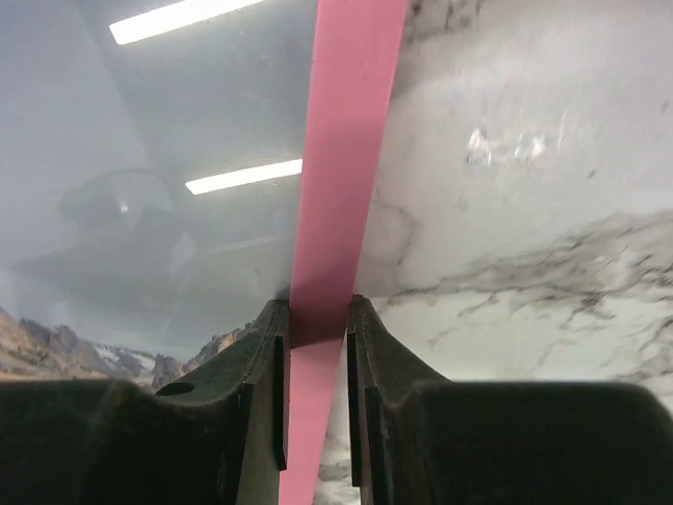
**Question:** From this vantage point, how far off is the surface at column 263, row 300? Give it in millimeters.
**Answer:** 165

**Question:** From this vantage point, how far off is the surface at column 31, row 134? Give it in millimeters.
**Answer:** 139

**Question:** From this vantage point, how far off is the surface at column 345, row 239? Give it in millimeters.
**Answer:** 126

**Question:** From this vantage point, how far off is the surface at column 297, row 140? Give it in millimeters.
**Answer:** 129

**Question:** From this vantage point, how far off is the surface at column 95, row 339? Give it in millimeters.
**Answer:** 190

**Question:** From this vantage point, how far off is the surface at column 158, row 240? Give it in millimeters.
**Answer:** 156

